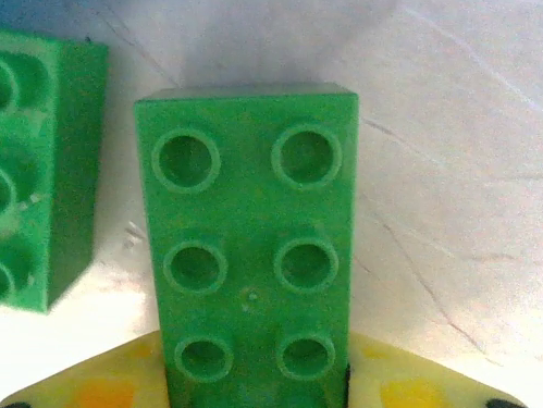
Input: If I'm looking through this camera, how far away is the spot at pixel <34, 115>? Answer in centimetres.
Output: 6.4 centimetres
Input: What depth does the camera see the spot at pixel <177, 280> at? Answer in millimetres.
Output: 66 millimetres
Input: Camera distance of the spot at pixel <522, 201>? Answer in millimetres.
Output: 87 millimetres
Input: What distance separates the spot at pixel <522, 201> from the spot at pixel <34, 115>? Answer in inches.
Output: 3.6 inches
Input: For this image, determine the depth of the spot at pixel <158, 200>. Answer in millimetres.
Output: 64 millimetres
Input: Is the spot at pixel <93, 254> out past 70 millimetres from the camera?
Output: yes
